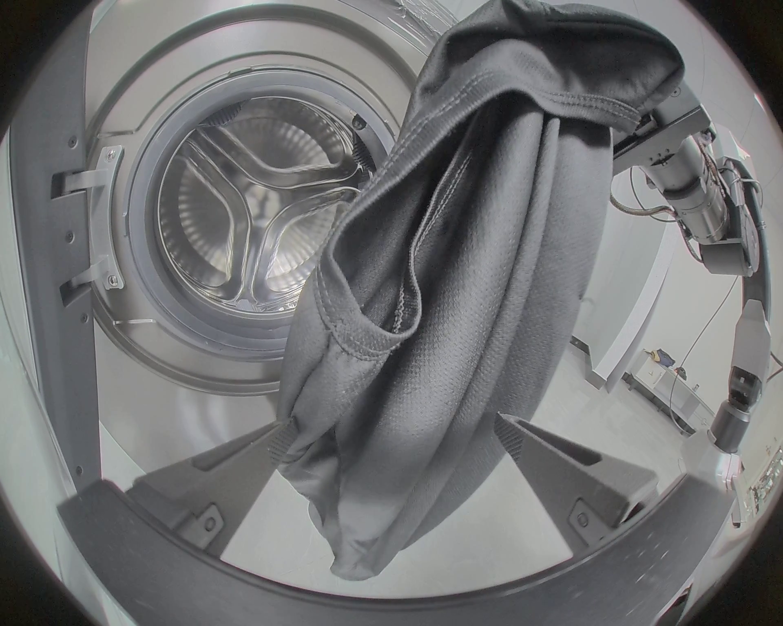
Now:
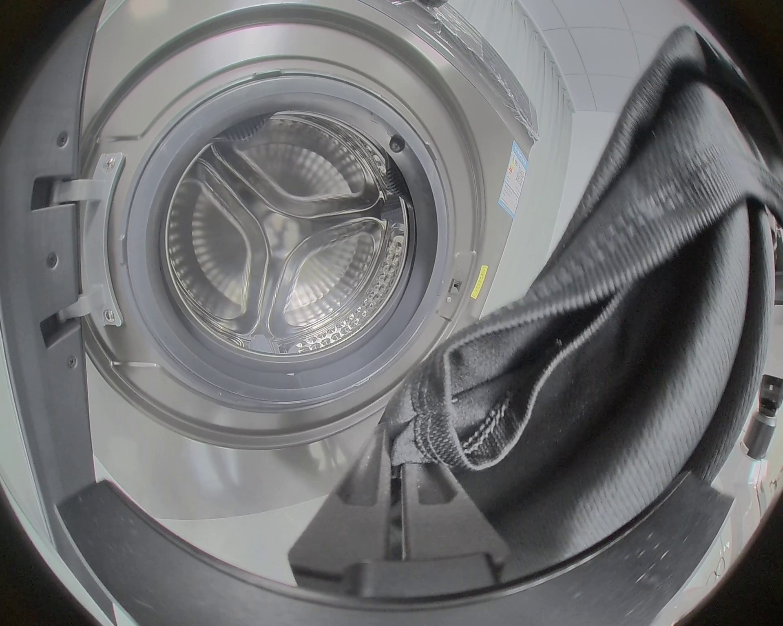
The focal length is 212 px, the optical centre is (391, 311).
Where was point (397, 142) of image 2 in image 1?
[359, 121]
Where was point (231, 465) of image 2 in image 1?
[218, 413]
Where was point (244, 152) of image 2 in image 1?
[227, 128]
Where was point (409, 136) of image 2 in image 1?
[369, 116]
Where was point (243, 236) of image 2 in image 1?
[226, 207]
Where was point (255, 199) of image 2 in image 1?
[237, 172]
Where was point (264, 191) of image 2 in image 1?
[246, 164]
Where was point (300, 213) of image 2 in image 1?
[281, 184]
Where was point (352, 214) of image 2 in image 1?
[331, 184]
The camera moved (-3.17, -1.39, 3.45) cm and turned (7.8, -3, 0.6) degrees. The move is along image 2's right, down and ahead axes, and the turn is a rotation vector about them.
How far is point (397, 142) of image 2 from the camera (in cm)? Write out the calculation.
Match in image 1: (359, 121)
Lens distortion: too large to triangulate
Estimated depth ≈ 17.4 cm
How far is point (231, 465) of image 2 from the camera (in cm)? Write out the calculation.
Match in image 1: (218, 413)
Lens distortion: too large to triangulate
Estimated depth ≈ 18.8 cm
